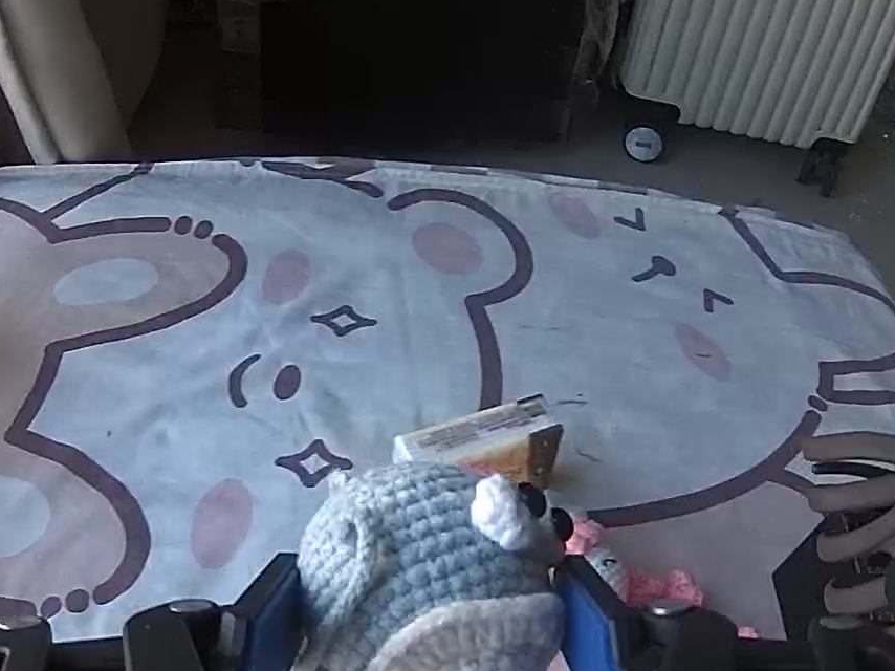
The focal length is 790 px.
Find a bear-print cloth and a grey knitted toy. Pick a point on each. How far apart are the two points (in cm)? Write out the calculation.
Bear-print cloth: pixel (115, 385), depth ≈ 40.8 cm
Grey knitted toy: pixel (423, 565), depth ≈ 12.8 cm
Gap in the image plane ≈ 17.5 cm
Depth gap = 40.8 - 12.8 = 28.0 cm
Distance = √(gap in the image plane² + depth gap²) = √(17.5² + 28.0²) = 33.0 cm
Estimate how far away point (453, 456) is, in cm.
33.7
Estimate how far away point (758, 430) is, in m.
0.439
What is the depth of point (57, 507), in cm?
35.6
